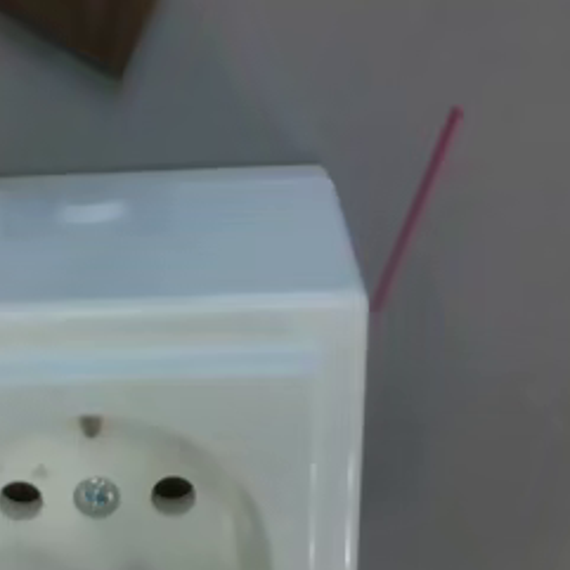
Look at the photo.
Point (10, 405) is 0.050 m above the table.
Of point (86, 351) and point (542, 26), point (542, 26) is lower.
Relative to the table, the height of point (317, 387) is 0.049 m.
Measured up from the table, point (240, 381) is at 0.050 m.
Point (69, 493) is 0.034 m above the table.
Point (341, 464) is 0.049 m above the table.
